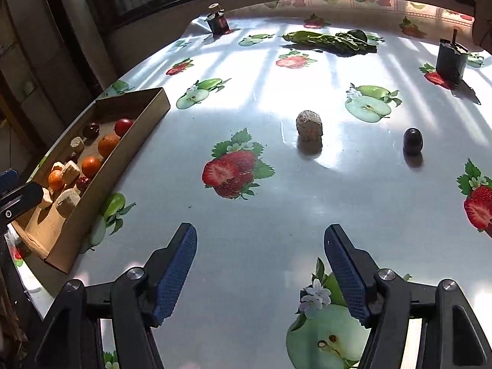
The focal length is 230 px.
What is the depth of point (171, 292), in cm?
7.3
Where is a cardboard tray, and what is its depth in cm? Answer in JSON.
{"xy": [69, 231], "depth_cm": 18.1}
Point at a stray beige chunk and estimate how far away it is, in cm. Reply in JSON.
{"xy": [308, 121], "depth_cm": 22.6}
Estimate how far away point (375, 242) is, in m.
0.157
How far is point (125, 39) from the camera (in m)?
1.515
